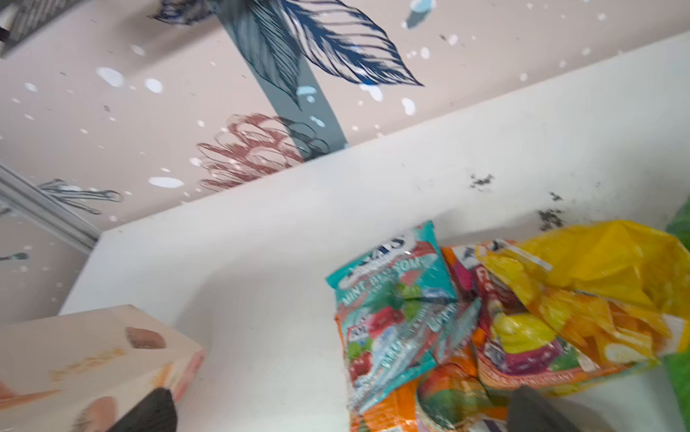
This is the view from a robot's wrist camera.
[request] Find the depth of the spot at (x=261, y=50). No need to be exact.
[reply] 474 mm
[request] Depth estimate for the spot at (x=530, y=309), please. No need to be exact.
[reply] 249 mm
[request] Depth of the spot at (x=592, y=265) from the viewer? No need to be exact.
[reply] 219 mm
